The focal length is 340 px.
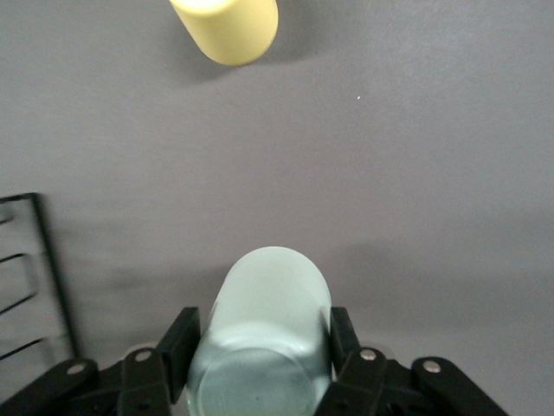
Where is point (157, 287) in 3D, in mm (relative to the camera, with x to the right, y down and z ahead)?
(-115, 74, 315)

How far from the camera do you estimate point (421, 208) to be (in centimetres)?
28.6

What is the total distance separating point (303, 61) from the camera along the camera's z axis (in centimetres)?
27.6

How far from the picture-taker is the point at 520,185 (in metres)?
0.28

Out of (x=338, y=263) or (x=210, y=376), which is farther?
(x=338, y=263)

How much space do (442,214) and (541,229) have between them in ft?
0.27

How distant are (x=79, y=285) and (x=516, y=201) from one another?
15.88 inches

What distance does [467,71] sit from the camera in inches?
10.50

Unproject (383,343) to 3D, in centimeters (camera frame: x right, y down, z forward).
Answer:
(9.7, 12.4, 30.7)

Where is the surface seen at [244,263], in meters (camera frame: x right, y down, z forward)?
(-0.021, 0.032, 0.199)

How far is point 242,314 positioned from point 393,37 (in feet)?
0.81

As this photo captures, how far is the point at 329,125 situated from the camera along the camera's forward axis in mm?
282

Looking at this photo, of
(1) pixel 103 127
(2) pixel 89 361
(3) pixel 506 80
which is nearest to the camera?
(2) pixel 89 361

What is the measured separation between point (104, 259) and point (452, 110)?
33.6 cm

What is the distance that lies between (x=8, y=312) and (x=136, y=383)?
0.33 m

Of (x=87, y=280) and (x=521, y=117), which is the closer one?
(x=521, y=117)

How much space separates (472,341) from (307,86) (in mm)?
269

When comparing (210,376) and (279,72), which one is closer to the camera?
(210,376)

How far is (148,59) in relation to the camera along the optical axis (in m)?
0.28

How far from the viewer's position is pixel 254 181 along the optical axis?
29.4cm

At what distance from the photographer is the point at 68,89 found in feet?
0.96

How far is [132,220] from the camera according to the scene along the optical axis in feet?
1.01

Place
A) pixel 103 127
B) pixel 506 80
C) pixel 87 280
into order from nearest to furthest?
pixel 506 80 → pixel 103 127 → pixel 87 280
